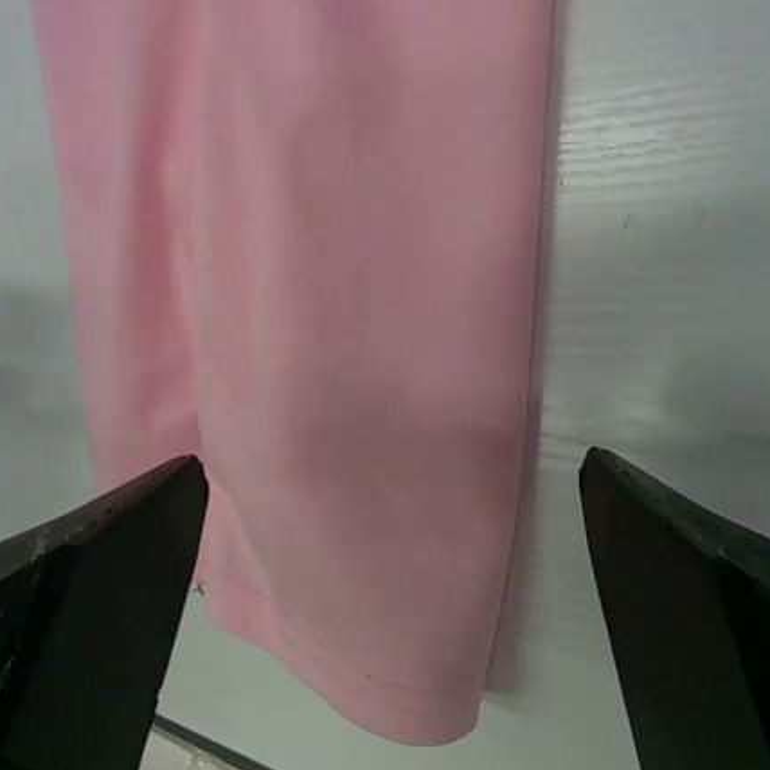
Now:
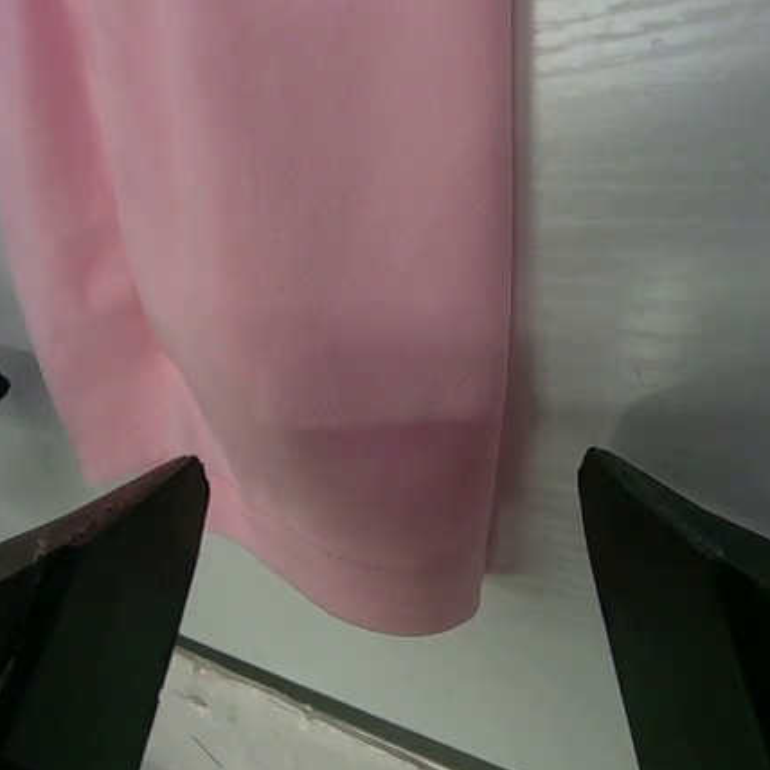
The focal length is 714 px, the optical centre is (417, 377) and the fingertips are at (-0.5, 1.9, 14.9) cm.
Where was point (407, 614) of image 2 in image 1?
[420, 726]
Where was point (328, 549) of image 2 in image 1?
[352, 665]
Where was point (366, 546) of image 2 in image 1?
[387, 667]
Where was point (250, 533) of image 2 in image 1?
[282, 645]
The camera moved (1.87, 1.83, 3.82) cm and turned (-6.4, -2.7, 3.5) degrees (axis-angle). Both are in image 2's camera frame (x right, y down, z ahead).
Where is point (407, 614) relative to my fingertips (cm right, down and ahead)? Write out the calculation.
In image 1: (420, 726)
Lens distortion: small
Corrected for the turn = (420, 726) rotated by (6.4, 2.7, -3.5) degrees = (471, 631)
Parallax in x = 471 − 407 = 64 px
Pixels from centre = 471 − 417 = 54 px
Depth = (focal length × move right − pixels from centre × move ahead) ÷ parallax = (714 × 1.87 − 54 × 3.82) ÷ 64 = (1335.18 − 206.28) ÷ 64 = 1128.9 ÷ 64 = 17.6 cm
Right of the camera = (x − centre x) × depth ÷ focal length = (407 − 417) × 17.6 ÷ 714 = -0.2 cm
Down from the camera = (y − centre y) × depth ÷ focal length = (614 − 377) × 17.6 ÷ 714 = 5.8 cm
Offset = (right, down, depth) − fingertips = (-0.2, 5.8, 17.6) − (-0.5, 1.9, 14.9) = (0.3, 3.9, 2.7) cm
Would the fingertips close on that exact spot? no
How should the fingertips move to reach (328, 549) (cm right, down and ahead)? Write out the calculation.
In image 1: (352, 665)
Lens distortion: small
Corrected for the turn = (352, 665) rotated by (6.4, 2.7, -3.5) degrees = (402, 578)
Parallax in x = 402 − 328 = 74 px
Pixels from centre = 402 − 417 = -15 px
Depth = (focal length × move right − pixels from centre × move ahead) ÷ parallax = (714 × 1.87 − (-15) × 3.82) ÷ 74 = (1335.18 − (-57.3)) ÷ 74 = 1392.48 ÷ 74 = 18.8 cm
Right of the camera = (x − centre x) × depth ÷ focal length = (328 − 417) × 18.8 ÷ 714 = -2.3 cm
Down from the camera = (y − centre y) × depth ÷ focal length = (549 − 377) × 18.8 ÷ 714 = 4.5 cm
Offset = (right, down, depth) − fingertips = (-2.3, 4.5, 18.8) − (-0.5, 1.9, 14.9) = (-1.8, 2.6, 3.9) cm
Would the fingertips close on that exact spot? no
